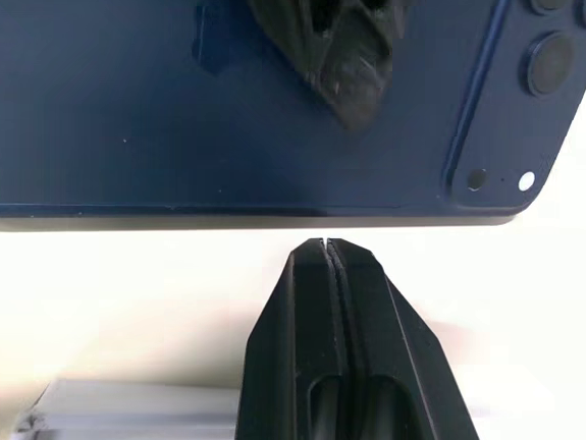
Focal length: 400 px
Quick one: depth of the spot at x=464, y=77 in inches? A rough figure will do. 4 in.
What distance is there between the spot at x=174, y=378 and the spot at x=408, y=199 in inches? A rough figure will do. 3 in.
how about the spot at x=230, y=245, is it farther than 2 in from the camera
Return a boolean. True
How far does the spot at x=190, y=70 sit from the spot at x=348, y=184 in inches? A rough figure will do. 2 in.
